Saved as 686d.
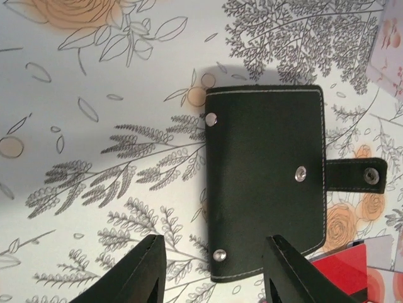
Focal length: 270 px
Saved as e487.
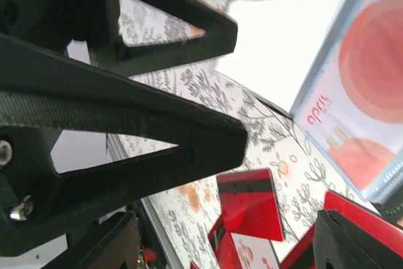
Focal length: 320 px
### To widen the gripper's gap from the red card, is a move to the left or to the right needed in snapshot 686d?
Left.

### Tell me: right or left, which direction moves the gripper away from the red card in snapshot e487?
Left.

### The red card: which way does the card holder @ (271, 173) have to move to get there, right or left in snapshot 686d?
Right.

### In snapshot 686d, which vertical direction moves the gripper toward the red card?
Down.

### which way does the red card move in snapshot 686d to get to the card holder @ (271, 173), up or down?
Up.

